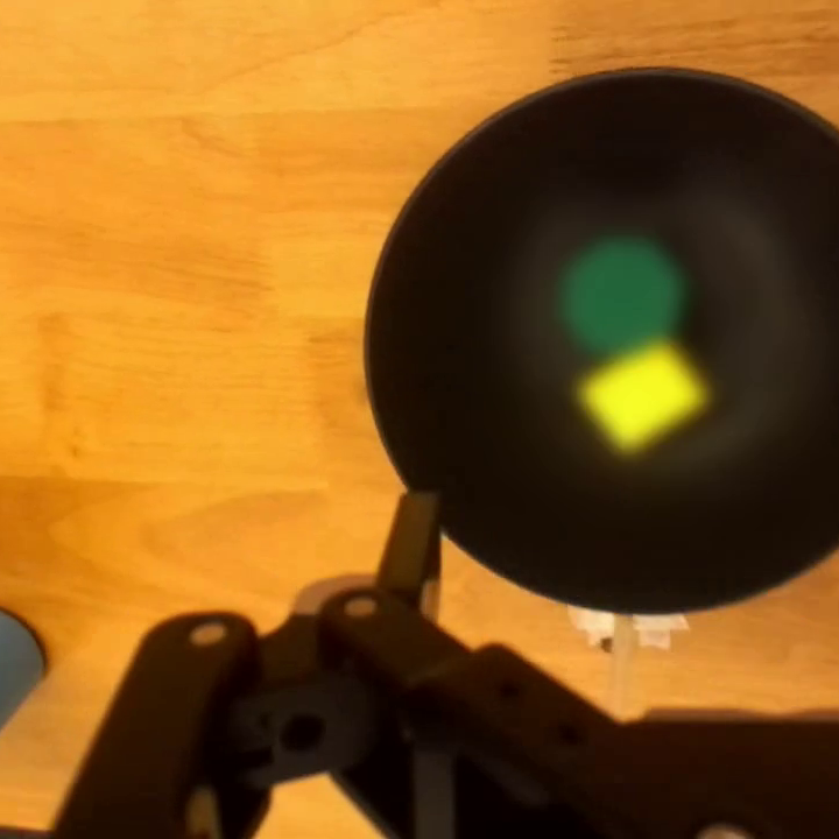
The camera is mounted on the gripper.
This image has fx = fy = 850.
Q: If the camera had to dodge the yellow block at [644, 394], which way should it dodge, left or right? Format: JSON
A: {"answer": "left"}
Q: Would the claim that the yellow block at [644, 394] is smaller than the black bowl at [670, 155] be incorrect for the real objects? Format: JSON
A: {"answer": "no"}
Q: If a claw at its widest opening fit the black bowl at [670, 155] with no room to spare, could it pick up the yellow block at [644, 394]? Format: JSON
A: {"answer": "yes"}
